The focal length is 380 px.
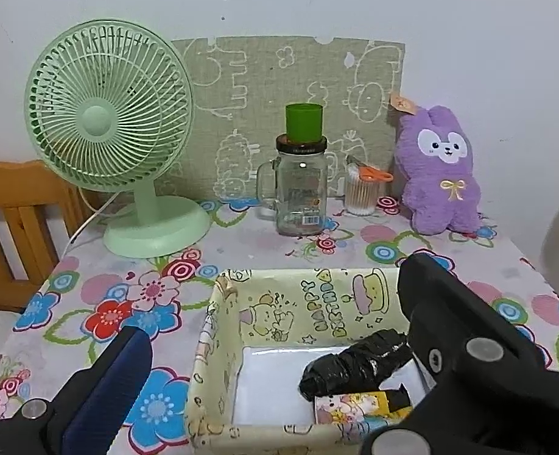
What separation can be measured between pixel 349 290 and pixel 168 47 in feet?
1.030

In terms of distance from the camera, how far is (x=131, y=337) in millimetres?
105

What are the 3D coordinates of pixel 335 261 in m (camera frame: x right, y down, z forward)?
(0.074, 0.045, 0.496)

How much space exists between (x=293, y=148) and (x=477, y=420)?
463 mm

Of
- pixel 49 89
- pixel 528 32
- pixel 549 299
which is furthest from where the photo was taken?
pixel 528 32

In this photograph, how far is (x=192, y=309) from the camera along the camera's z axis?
417mm

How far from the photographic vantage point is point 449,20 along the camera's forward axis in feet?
1.730

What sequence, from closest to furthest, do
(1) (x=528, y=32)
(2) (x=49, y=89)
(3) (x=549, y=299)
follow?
(2) (x=49, y=89)
(3) (x=549, y=299)
(1) (x=528, y=32)

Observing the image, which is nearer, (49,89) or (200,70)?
(49,89)

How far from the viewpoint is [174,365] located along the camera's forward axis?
0.341 meters

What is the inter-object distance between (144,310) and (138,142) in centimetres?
19.4

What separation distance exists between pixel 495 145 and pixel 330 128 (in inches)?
13.26

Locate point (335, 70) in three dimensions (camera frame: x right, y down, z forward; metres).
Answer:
(0.089, -0.258, 0.575)

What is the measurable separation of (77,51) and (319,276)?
34.8 cm

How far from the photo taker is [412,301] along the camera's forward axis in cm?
9.5

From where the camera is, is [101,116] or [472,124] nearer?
[101,116]

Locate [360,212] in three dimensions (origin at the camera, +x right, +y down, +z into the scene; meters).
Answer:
(0.135, -0.025, 0.614)

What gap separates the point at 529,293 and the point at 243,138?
0.508 m

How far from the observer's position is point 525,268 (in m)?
0.459

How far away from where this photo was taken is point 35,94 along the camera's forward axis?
0.355 metres

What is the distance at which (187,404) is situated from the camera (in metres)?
0.197

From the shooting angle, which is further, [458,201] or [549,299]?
[458,201]

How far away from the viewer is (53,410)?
0.071 meters
